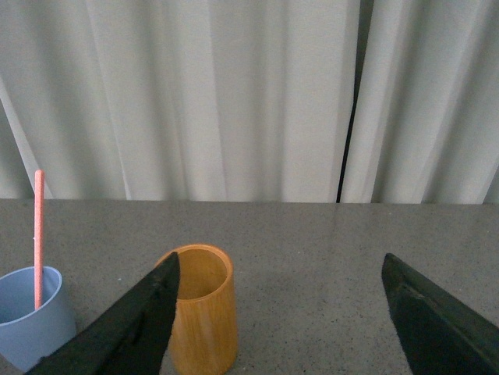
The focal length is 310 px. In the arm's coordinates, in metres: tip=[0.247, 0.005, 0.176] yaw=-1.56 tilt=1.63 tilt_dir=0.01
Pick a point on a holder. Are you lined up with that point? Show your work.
Holder: pixel (203, 312)
Where the gripper would land if it went straight down: below the picture
Offset right in the picture ≈ -0.053 m
Offset up in the picture ≈ 0.121 m
Picture right, in the arm's axes = (cos(yaw), sin(yaw)) = (cos(-1.56), sin(-1.56)) = (0.011, -1.000)
Picture up, in the arm's axes = (-sin(yaw), cos(yaw)) = (1.000, 0.011)
Move = offset right * picture right + offset up * picture up = -0.053 * (0.011, -1.000) + 0.121 * (1.000, 0.011) = (0.120, 0.054) m
New position = tip + move = (0.247, 0.005) + (0.120, 0.054) = (0.367, 0.059) m
Distance to move = sqrt(0.120^2 + 0.054^2) = 0.132 m
Lined up (within 0.02 m)? 0.132 >= 0.02, so no
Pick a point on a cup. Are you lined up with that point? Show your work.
Cup: pixel (30, 317)
Where the gripper would land if it went straight down: below the picture
Offset right in the picture ≈ -0.218 m
Offset up in the picture ≈ 0.125 m
Picture right, in the arm's axes = (cos(yaw), sin(yaw)) = (cos(-1.56), sin(-1.56)) = (0.011, -1.000)
Picture up, in the arm's axes = (-sin(yaw), cos(yaw)) = (1.000, 0.011)
Move = offset right * picture right + offset up * picture up = -0.218 * (0.011, -1.000) + 0.125 * (1.000, 0.011) = (0.123, 0.219) m
New position = tip + move = (0.247, 0.005) + (0.123, 0.219) = (0.370, 0.224) m
Distance to move = sqrt(0.123^2 + 0.219^2) = 0.251 m
Lined up (within 0.02 m)? 0.251 >= 0.02, so no
